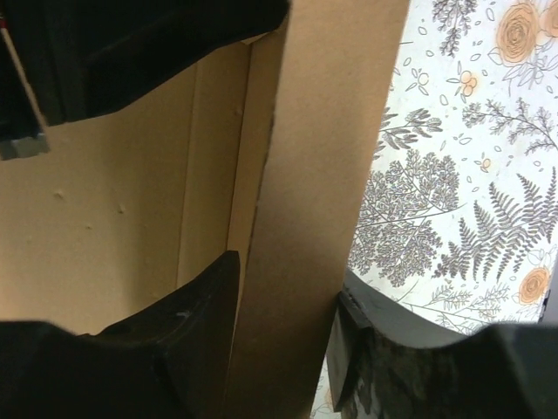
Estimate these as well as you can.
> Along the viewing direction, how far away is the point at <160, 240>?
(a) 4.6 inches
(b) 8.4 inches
(b)
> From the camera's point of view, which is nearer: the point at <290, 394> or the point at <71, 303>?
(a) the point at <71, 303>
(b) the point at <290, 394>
(b)
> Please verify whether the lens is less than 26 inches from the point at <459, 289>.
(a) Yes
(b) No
(a)
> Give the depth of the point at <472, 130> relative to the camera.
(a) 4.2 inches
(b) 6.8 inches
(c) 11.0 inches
(c)
